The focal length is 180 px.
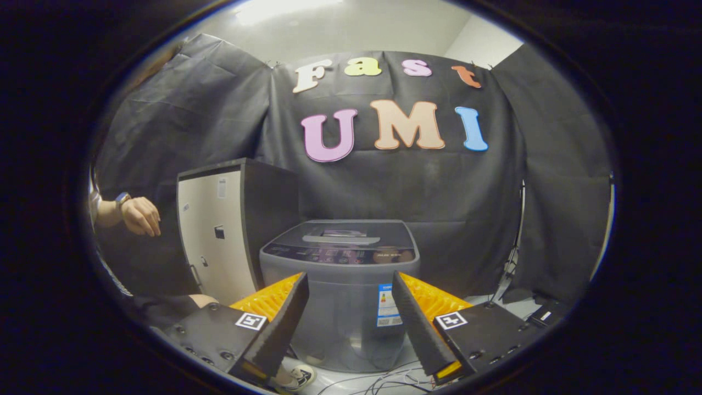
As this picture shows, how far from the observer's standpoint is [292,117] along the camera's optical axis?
0.870 meters

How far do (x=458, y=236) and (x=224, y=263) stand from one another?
0.941 metres

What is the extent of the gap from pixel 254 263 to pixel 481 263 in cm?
103.0

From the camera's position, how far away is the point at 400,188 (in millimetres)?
768

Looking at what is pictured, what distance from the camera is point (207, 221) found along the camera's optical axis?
1.263 ft

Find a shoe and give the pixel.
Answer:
[300,376]

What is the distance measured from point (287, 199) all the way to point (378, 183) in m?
0.402

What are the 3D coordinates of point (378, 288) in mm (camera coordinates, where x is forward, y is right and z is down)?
(330, 56, 218)

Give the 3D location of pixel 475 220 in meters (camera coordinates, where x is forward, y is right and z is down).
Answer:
(0.712, 0.602, 0.121)

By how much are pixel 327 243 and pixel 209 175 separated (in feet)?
1.292

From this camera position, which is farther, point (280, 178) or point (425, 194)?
point (425, 194)

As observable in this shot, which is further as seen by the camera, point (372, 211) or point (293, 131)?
point (293, 131)

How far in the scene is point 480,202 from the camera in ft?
2.311

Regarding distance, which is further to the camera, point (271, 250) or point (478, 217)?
point (478, 217)

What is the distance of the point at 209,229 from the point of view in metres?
0.386

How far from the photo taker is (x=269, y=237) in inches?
18.75

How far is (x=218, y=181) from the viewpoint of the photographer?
0.371 meters

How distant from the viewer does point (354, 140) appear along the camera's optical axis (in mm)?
787
